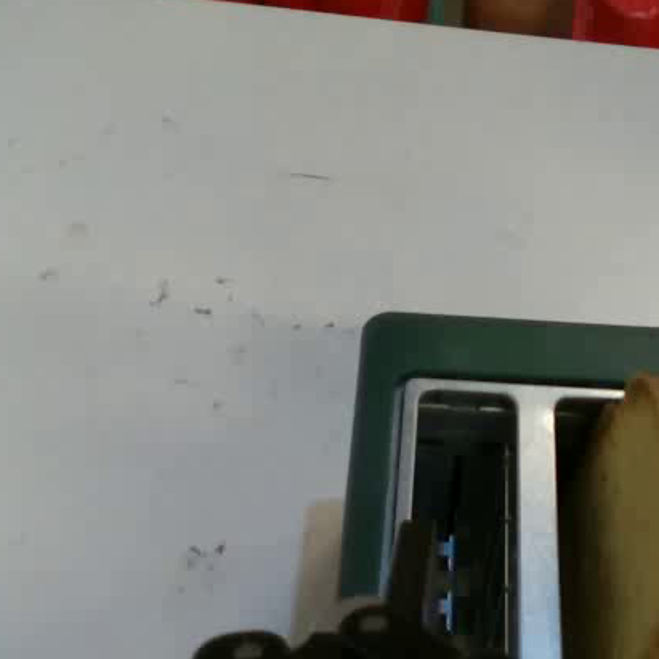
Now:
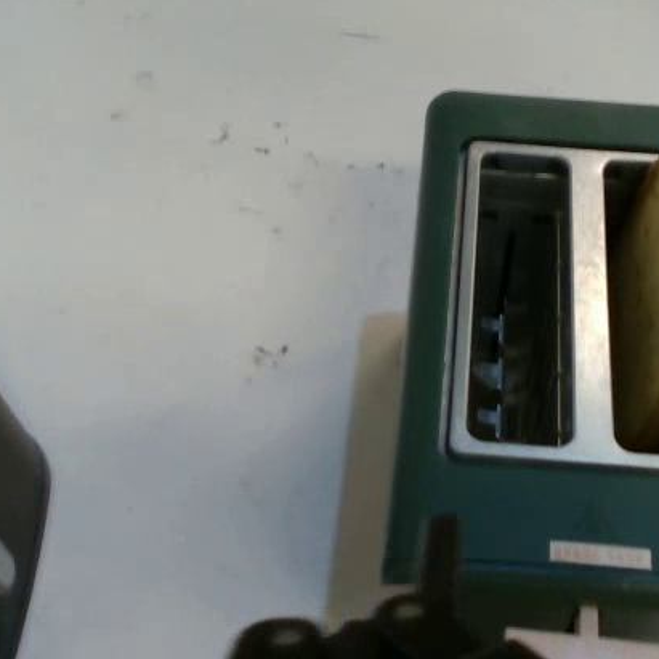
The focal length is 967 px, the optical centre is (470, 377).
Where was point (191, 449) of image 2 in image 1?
out of view
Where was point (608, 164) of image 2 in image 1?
[560, 401]
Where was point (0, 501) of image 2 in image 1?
out of view
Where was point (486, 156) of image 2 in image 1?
[425, 394]
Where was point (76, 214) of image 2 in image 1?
out of view
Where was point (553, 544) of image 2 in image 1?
out of view
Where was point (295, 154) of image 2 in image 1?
[239, 315]
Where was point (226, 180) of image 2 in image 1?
[163, 347]
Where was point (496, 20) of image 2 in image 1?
[454, 155]
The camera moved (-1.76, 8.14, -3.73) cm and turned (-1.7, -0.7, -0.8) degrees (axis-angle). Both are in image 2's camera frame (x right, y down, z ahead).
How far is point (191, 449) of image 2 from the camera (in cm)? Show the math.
Match in image 1: out of view, so can't triangulate
Depth ≈ 47.3 cm
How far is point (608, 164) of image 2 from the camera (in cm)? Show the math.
Match in image 1: (560, 401)
Lens distortion: small
Corrected for the turn = (560, 401) rotated by (1.7, 0.7, 0.8) degrees = (572, 374)
Parallax in y = 374 - 164 = 210 px
Pixels from centre = 374 - 377 = -3 px
Depth = (focal length · move down - pixels from centre · move ahead) / parallax = (967 · 8.14 - (-3) · (-3.73)) / 210 = (7871.38 - 11.19) / 210 = 7860.19 / 210 = 37.4 cm
